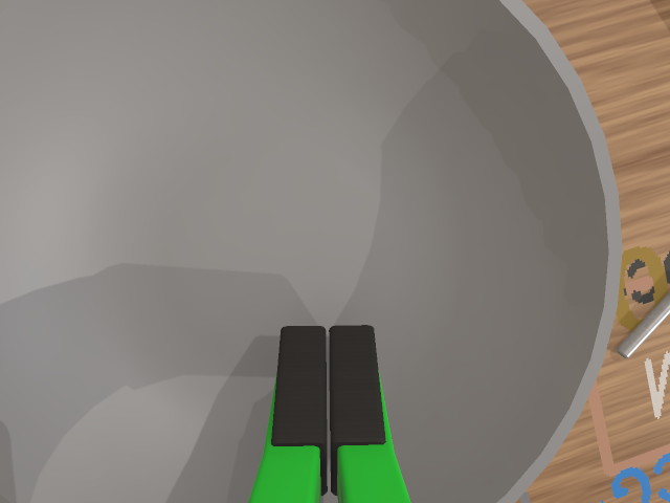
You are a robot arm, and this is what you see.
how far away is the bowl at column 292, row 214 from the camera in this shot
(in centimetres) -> Around 12.4 cm.
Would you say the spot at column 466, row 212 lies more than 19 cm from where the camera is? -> No
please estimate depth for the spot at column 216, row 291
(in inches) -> It's roughly 4.9 in from the lens.
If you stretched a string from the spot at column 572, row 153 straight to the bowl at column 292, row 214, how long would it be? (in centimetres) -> I'd say 6.1 cm.
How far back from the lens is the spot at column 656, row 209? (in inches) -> That's 5.6 in.
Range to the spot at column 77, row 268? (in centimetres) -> 11.5 cm.
